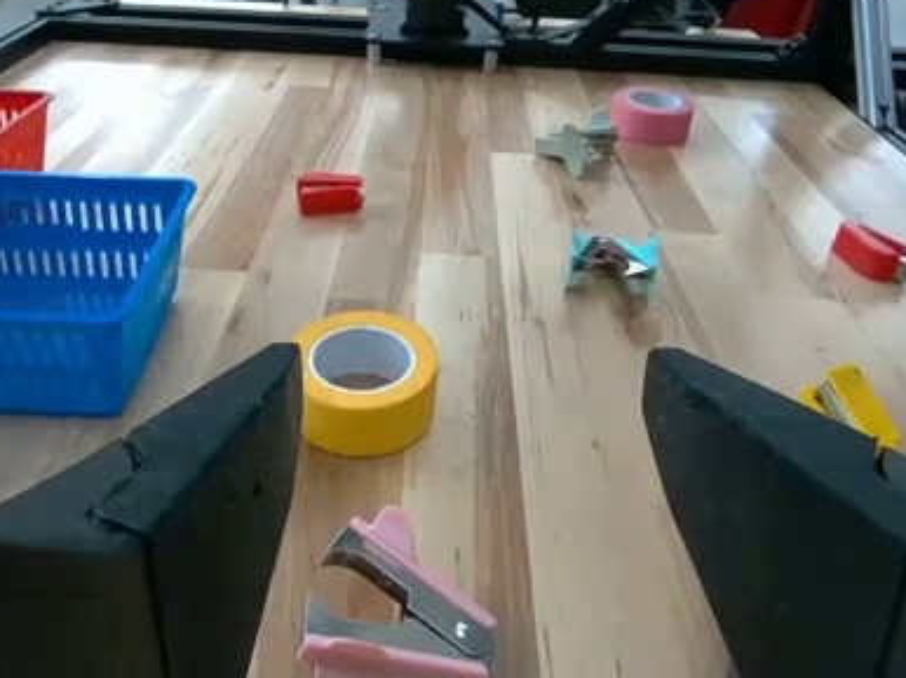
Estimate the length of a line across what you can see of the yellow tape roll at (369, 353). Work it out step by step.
True span ~ 6.1 cm
Edge pixels: (366, 313), (366, 456)
Span in the image = 456 - 313 = 143 px
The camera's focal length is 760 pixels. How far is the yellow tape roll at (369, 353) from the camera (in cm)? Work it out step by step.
Distance from the camera = focal length * true span / span in the image = 760 * 6.1 / 143 = 32.4 cm
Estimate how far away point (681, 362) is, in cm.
9.8
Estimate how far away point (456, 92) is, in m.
0.661
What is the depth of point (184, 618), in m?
0.065
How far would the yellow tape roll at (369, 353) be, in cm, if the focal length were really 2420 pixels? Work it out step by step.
Distance from the camera = focal length * true span / span in the image = 2420 * 6.1 / 143 = 103.2 cm
